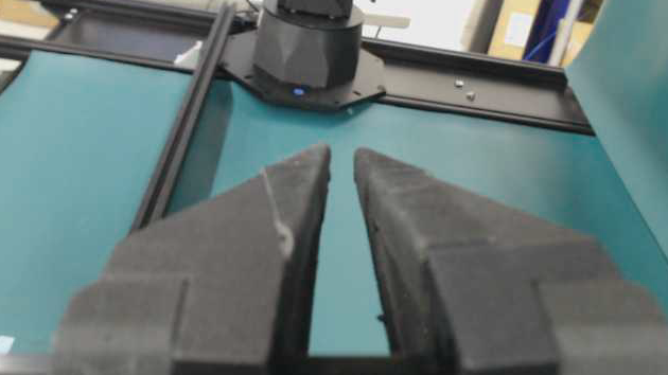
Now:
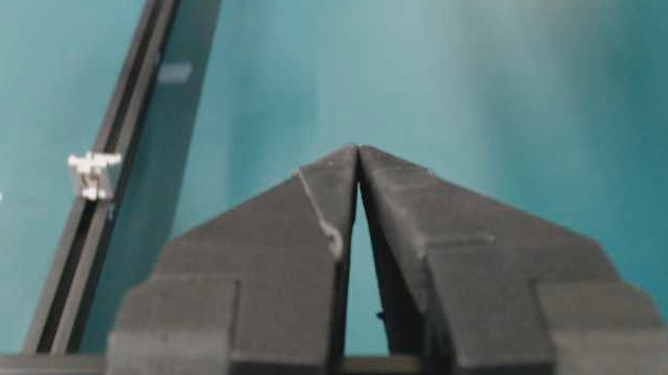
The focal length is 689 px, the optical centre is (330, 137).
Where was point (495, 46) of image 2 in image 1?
hidden
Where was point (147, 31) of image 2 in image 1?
[153, 197]
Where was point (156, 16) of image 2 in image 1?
[161, 185]
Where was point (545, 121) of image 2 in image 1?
hidden
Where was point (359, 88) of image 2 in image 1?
[334, 253]
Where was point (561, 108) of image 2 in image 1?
hidden
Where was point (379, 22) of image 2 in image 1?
[352, 198]
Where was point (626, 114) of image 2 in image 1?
hidden
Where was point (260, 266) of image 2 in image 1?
on the gripper
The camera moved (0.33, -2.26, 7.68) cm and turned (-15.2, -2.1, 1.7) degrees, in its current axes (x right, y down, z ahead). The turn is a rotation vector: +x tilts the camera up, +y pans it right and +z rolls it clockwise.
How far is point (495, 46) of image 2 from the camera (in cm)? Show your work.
Same point in image 1: hidden, so can't triangulate
Estimated depth ≈ 56.6 cm
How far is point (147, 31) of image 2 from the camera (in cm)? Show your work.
Same point in image 1: (153, 197)
Lens distortion: small
With the camera's turn undone = (153, 197) rotated by (15.2, 2.1, -1.7) degrees = (177, 18)
Parallax in x = 177 - 147 = 30 px
Pixels from centre = 177 - 330 = -153 px
Depth = (focal length · move right - pixels from centre · move ahead) / parallax = (689 · 0.33 - (-153) · 7.68) / 30 = (227.37 - (-1175.04)) / 30 = 1402.41 / 30 = 46.7 cm
